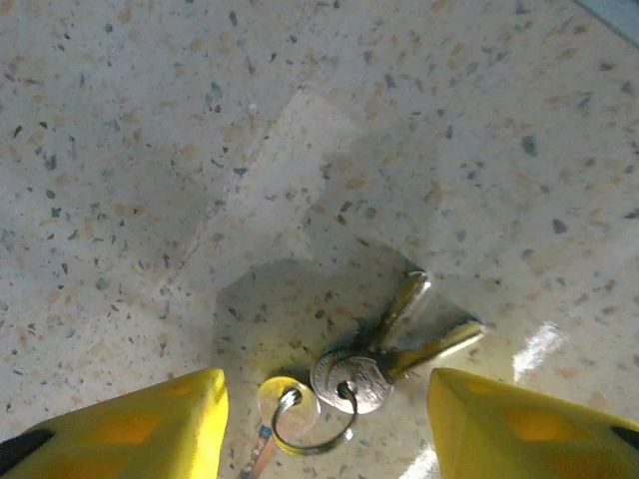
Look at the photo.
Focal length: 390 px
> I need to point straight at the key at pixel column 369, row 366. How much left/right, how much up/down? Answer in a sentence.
Lining the jaws up with the key at pixel column 369, row 366 requires a translation of 1.1 cm right and 0.3 cm up.
